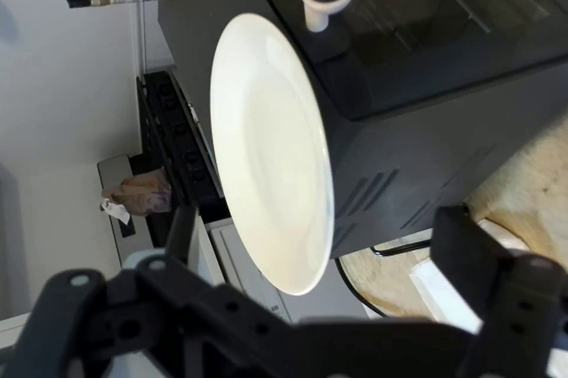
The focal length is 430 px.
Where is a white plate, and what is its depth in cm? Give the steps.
Location: (267, 127)
Edges: (244, 14), (299, 294)
Apparent span = √((299 − 244)² + (294 − 14)²) = 285 px
Physical span ≈ 17.1 cm
Depth = focal length × physical span / apparent span = 430 × 17.1 / 285 = 25.8 cm
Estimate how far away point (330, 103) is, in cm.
20.6
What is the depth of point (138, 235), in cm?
198.9
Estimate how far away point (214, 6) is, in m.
0.326
